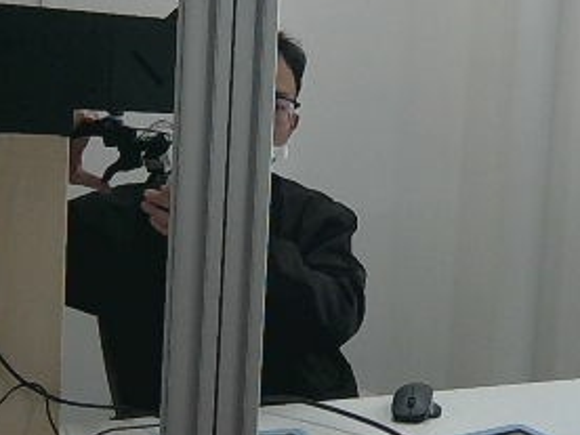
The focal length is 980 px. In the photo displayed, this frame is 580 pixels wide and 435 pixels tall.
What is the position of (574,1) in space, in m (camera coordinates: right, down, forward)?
(0.770, -0.586, 2.588)

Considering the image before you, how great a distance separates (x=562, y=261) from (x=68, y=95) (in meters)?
1.747

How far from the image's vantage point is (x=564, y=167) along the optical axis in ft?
8.570

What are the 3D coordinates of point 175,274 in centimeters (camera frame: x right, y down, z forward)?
(-7.4, 3.7, 64.0)

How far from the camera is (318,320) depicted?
1577 millimetres

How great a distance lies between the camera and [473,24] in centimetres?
291.5

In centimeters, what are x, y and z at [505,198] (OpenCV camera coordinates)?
(60.8, -5.3, 272.9)

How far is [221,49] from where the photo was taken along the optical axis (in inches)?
24.91

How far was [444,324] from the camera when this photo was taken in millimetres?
3005

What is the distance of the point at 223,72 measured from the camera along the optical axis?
24.97 inches

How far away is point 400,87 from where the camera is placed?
9.360 ft

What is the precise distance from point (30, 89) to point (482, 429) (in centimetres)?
79.2

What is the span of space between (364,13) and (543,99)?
564 mm

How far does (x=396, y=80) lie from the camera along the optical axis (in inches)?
111.97

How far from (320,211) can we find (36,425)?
0.687 metres

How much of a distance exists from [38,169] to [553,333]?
1797 mm

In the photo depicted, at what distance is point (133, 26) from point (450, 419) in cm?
73.8

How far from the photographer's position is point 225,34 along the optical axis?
632 millimetres
